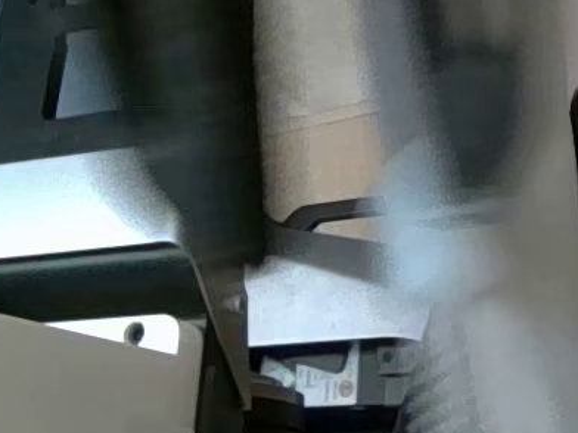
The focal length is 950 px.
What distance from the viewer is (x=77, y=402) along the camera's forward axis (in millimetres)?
393

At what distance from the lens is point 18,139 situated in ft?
1.774

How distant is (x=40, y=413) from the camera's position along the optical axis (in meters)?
0.376

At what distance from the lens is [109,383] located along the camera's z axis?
0.409 metres

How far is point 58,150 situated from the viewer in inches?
20.64

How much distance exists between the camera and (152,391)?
1.424ft

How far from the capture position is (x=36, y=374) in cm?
37.3

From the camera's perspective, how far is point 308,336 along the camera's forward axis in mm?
843

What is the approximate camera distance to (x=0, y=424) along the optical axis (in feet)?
1.176
